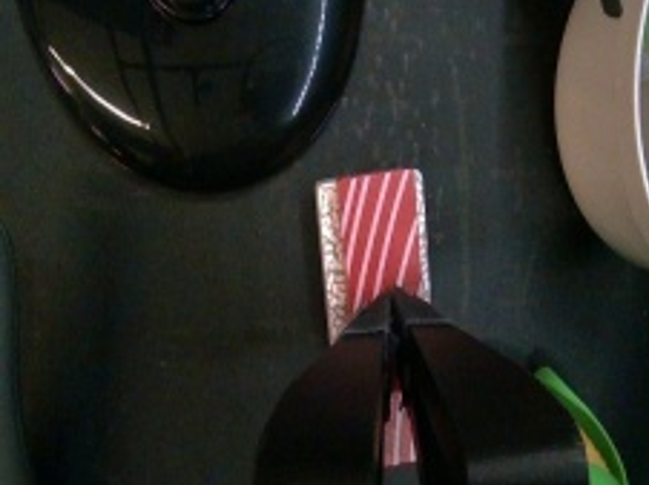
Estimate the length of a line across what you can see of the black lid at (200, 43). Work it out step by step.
Actual size ≈ 9.9 cm
Edge pixels: (33, 43), (357, 43)
Size in pixels = 357 - 33 = 324 px
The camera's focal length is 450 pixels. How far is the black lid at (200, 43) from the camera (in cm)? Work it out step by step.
Distance = focal length · actual size / size in pixels = 450 · 9.9 / 324 = 13.8 cm
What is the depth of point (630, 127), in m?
0.121
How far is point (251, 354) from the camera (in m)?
0.162
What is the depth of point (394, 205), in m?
0.146
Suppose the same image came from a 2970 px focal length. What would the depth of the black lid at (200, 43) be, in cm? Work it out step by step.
Distance = focal length · actual size / size in pixels = 2970 · 9.9 / 324 = 90.8 cm
